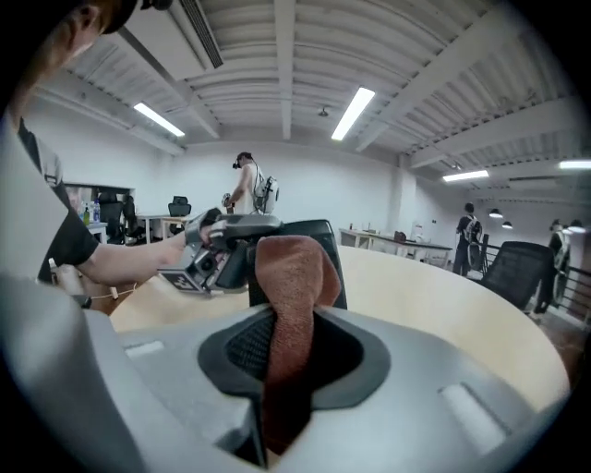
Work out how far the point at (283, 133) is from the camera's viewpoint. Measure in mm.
2988 millimetres.
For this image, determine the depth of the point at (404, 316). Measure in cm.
21.9 centimetres.
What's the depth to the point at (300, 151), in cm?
308.7 centimetres.
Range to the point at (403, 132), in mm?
2171 millimetres.
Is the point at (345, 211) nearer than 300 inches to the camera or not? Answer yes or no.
Yes.
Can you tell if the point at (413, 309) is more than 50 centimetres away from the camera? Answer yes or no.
No.
